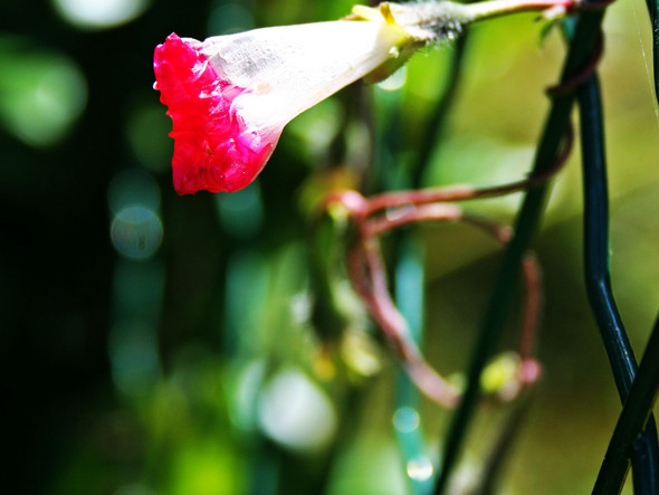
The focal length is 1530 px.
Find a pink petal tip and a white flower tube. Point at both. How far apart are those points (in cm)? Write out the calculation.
Pink petal tip: pixel (207, 122), depth ≈ 18.4 cm
White flower tube: pixel (288, 78), depth ≈ 18.8 cm
Gap in the image plane ≈ 1.1 cm
Depth gap = 18.8 - 18.4 = 0.4 cm
Straight-line distance = √(gap in the image plane² + depth gap²) = √(1.1² + 0.4²) = 1.2 cm
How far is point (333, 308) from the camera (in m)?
0.280
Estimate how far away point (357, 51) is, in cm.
19.2
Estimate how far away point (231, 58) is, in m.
0.186
